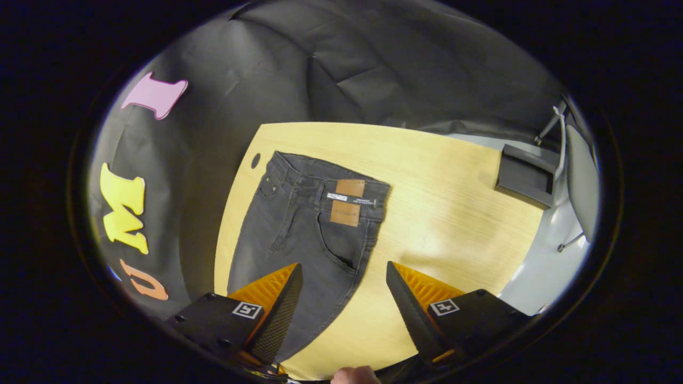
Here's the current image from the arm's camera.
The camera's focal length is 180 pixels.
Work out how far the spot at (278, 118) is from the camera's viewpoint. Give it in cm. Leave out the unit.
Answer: 56.6
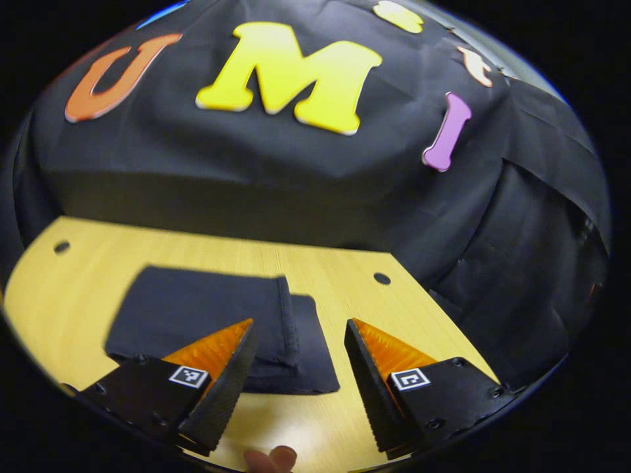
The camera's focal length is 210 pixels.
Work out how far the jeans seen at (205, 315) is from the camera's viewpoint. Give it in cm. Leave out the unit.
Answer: 26.6
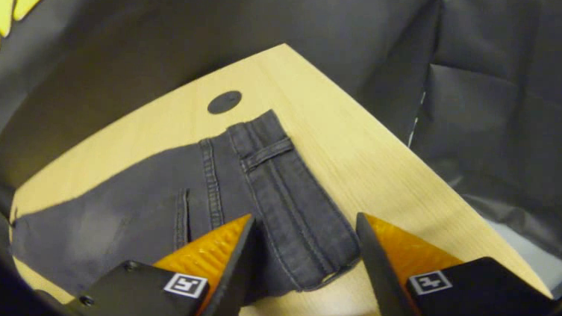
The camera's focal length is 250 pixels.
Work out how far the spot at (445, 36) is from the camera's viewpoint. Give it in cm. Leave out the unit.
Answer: 39.3
